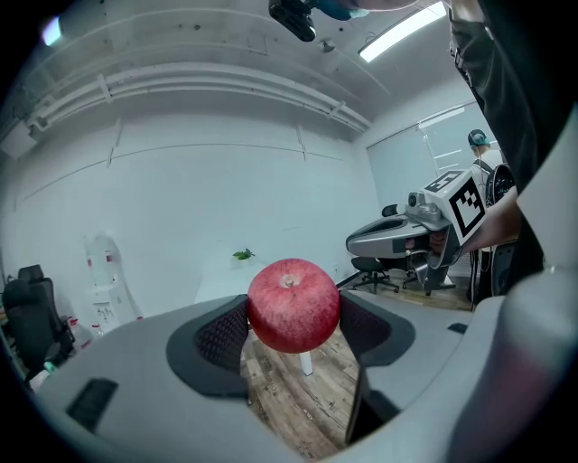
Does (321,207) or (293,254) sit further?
(321,207)

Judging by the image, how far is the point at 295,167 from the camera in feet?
5.880

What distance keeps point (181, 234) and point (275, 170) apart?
1295mm

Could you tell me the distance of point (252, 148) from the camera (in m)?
1.502

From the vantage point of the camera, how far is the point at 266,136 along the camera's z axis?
1.606m

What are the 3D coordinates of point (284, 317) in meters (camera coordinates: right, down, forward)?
(-0.004, 0.048, 0.068)

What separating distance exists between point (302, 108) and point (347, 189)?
1692 mm

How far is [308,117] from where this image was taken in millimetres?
2007

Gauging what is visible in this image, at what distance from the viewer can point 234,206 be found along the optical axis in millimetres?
1380

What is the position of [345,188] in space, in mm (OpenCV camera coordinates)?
(984, -760, 2288)

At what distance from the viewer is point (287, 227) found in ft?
5.497

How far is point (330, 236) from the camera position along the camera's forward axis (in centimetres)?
202.1

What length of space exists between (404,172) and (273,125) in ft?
7.394

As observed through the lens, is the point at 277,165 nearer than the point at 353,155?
Yes

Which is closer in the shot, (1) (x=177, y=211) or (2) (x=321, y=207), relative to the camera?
(1) (x=177, y=211)

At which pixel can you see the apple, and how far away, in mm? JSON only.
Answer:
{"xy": [293, 306], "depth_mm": 69}

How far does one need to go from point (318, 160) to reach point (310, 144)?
301 millimetres

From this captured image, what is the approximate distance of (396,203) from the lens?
2070 mm
